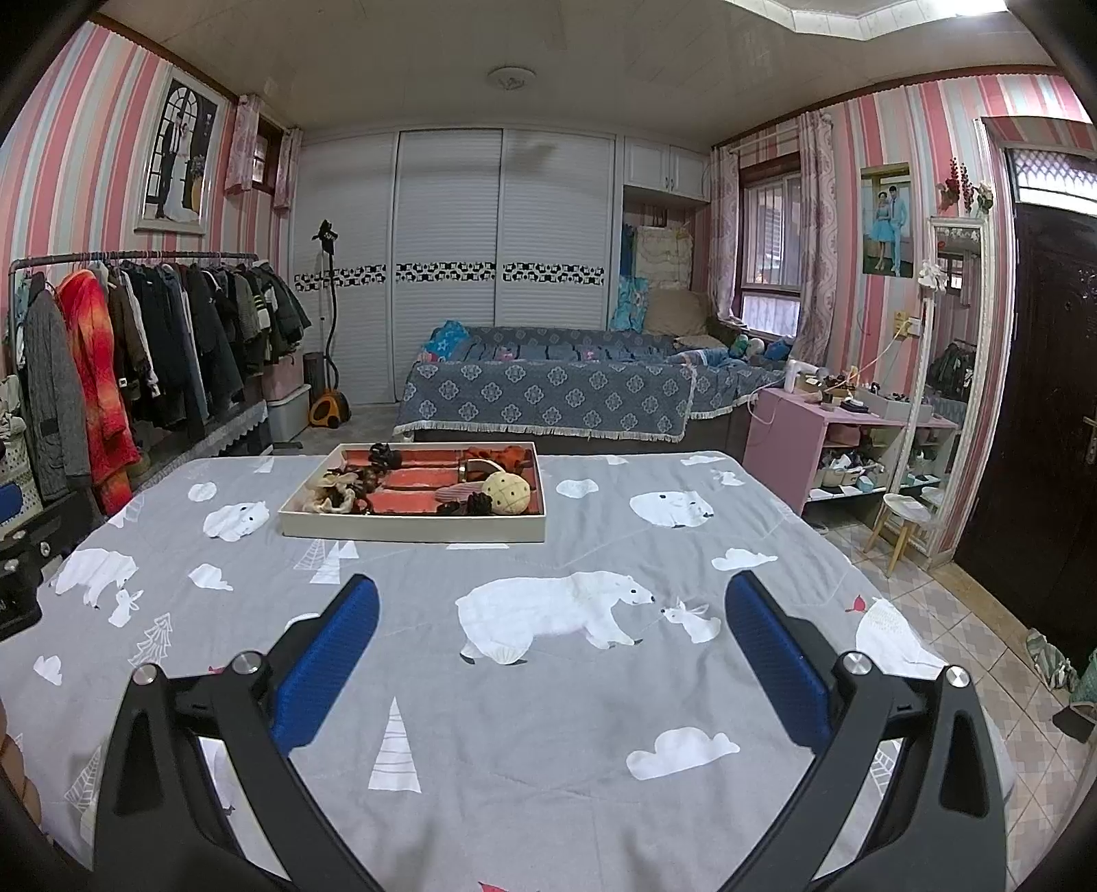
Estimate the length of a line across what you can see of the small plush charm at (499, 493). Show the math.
Physical size ≈ 5.7 cm
Edge pixels: (483, 493), (530, 493)
Size in the image = 530 - 483 = 47 px
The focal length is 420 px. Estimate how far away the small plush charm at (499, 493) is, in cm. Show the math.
Distance from the camera = focal length · physical size / size in the image = 420 · 5.7 / 47 = 50.9 cm
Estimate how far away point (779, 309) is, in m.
2.93
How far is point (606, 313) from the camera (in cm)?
367.7
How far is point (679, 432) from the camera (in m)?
1.94
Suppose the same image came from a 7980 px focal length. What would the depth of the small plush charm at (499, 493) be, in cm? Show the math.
Distance from the camera = focal length · physical size / size in the image = 7980 · 5.7 / 47 = 967.8 cm
